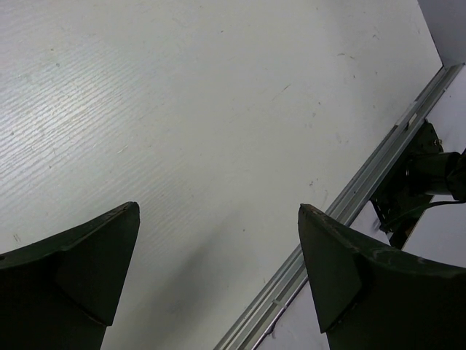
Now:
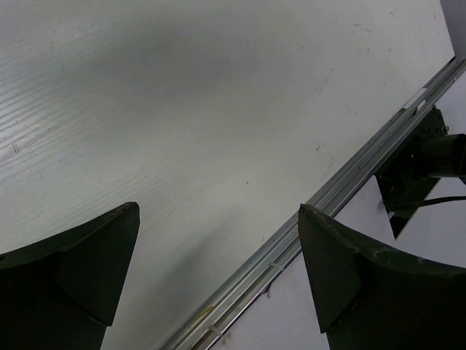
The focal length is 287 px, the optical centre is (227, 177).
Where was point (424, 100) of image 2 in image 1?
[415, 114]
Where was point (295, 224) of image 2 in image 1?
[295, 261]
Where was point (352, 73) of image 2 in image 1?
[339, 103]
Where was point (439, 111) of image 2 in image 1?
[431, 125]
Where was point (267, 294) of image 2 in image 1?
[272, 335]
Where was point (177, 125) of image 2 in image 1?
[170, 187]
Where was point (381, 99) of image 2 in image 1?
[371, 123]
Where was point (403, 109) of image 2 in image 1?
[395, 126]
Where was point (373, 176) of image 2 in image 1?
[369, 201]
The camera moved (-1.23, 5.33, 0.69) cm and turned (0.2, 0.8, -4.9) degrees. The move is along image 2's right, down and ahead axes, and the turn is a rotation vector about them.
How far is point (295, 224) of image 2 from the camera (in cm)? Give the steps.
In image 1: (295, 261)
Lens distortion: small
With the camera's turn undone = (295, 261) rotated by (-0.2, -0.8, 4.9) degrees = (283, 267)
Shift in y = 267 - 224 = 43 px
Pixels from centre = 267 - 177 = 90 px
Depth = (focal length * move down - pixels from centre * move ahead) / shift = (287 * 5.33 - 90 * 0.69) / 43 = (1529.71 - 62.1) / 43 = 1467.61 / 43 = 34.1 cm
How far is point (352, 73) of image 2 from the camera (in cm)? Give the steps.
In image 1: (339, 103)
Lens distortion: small
With the camera's turn undone = (339, 103) rotated by (-0.2, -0.8, 4.9) degrees = (340, 114)
Shift in y = 114 - 73 = 41 px
Pixels from centre = 114 - 177 = -63 px
Depth = (focal length * move down - pixels from centre * move ahead) / shift = (287 * 5.33 - (-63) * 0.69) / 41 = (1529.71 - (-43.47)) / 41 = 1573.18 / 41 = 38.4 cm
